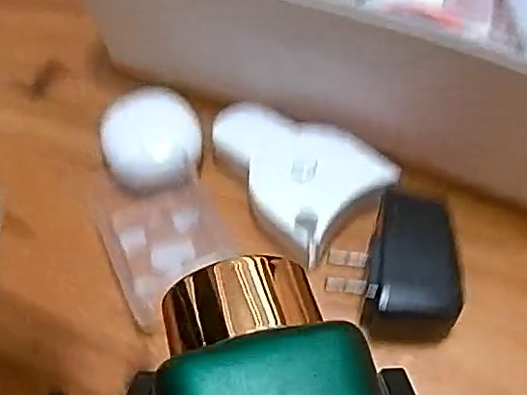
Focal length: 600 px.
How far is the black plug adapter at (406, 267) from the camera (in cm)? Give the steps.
True span ≈ 4.4 cm
Opposite edges: (371, 237), (459, 314)
Apparent span = √((459 - 371)² + (314 - 237)²) = 117 px
Depth = focal length · true span / apparent span = 600 · 4.4 / 117 = 22.6 cm
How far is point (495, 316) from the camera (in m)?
0.228
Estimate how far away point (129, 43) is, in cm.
29.3
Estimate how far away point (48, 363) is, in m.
0.225
